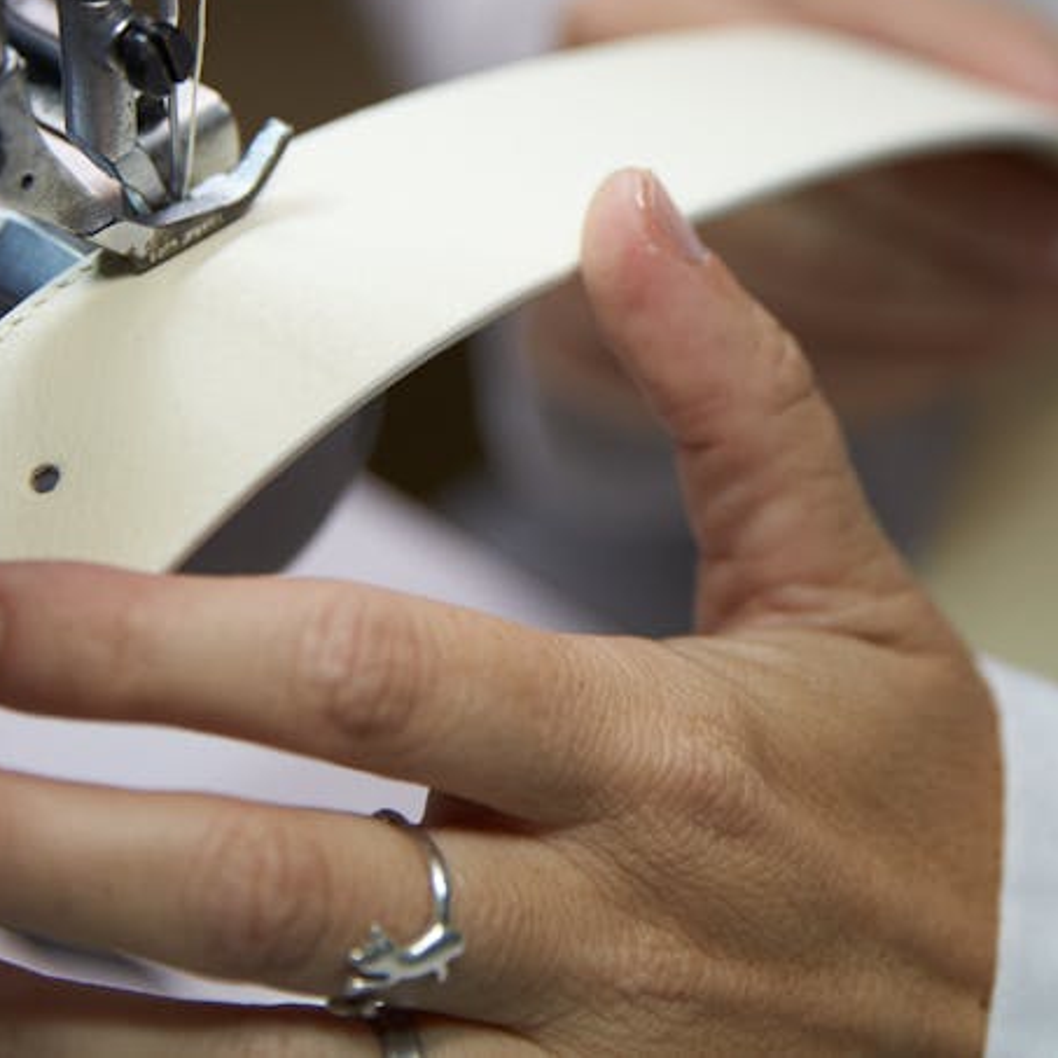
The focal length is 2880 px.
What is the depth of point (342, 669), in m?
0.28
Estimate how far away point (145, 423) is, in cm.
29.9
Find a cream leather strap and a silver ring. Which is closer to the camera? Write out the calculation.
Cream leather strap: at (412, 286), depth ~ 31.4 cm
Silver ring: at (400, 958), depth ~ 28.4 cm
Depths: 28.4 < 31.4
Answer: silver ring
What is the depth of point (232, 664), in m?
0.28
